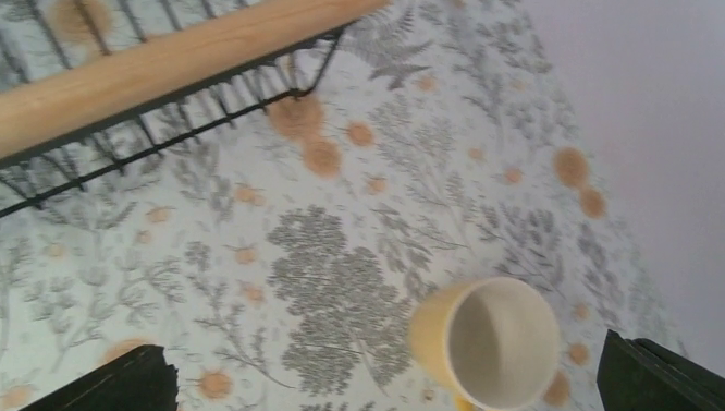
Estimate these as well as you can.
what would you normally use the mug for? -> it's normally used for drinking things like coffee or tea.
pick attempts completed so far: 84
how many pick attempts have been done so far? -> 84 pick attempts have been completed so far.
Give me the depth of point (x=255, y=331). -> Somewhere near 0.348 m.
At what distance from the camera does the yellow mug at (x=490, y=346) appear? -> 0.330 m or so.
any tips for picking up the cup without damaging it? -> grip it gently but firmly and keep it from knocking against anything, since it could chip or crack.
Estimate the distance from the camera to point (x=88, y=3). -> 0.364 m.
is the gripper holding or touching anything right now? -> no, nothing between the fingers
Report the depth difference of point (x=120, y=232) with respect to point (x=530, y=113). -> Something like -0.103 m.
